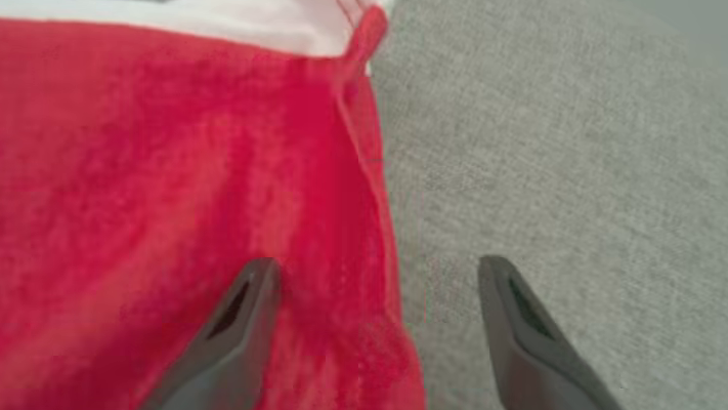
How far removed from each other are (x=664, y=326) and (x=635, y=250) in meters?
0.023

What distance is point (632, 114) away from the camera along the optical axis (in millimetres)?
172

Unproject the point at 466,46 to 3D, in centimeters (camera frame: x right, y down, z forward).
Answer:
(3.4, -5.1, 16.8)

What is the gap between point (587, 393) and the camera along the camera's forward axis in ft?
0.240

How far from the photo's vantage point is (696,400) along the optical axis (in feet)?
0.436

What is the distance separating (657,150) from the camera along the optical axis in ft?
0.554

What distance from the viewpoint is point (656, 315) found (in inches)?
5.56

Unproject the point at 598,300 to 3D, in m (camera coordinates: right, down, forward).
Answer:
(0.065, 0.027, 0.138)

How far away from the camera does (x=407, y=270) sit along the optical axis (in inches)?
5.00

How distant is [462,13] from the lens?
6.80 inches

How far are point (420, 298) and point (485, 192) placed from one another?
0.131ft

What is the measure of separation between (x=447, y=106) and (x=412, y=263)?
5.4cm

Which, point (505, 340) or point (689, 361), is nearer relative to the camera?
point (505, 340)

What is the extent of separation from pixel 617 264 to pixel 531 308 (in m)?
0.069

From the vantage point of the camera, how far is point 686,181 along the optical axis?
0.545 ft

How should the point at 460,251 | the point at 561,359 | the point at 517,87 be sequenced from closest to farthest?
the point at 561,359 < the point at 460,251 < the point at 517,87

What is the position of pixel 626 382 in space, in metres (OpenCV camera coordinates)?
(0.069, 0.047, 0.130)

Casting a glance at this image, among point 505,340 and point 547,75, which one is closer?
point 505,340

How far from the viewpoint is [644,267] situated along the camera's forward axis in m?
0.148

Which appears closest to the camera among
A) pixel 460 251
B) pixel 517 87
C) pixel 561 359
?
pixel 561 359

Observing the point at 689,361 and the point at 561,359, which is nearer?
the point at 561,359

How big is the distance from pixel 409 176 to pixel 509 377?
0.066 m

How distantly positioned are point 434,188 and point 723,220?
0.330ft
